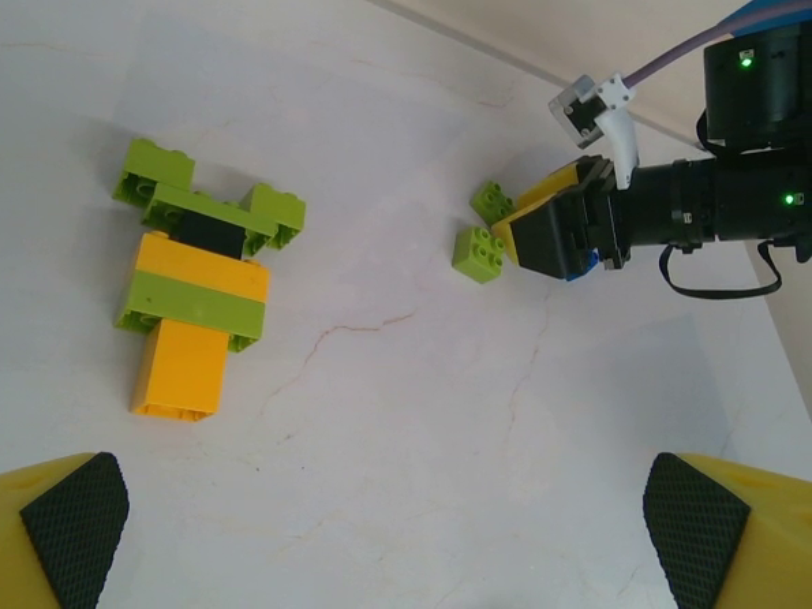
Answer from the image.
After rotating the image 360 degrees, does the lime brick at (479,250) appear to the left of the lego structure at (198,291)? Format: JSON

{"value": "no"}

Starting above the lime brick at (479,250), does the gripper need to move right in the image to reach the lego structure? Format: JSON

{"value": "no"}

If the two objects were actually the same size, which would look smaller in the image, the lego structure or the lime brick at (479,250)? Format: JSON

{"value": "the lime brick"}

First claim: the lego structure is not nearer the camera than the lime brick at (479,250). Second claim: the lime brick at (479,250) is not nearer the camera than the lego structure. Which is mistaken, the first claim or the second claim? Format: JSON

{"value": "the first claim"}

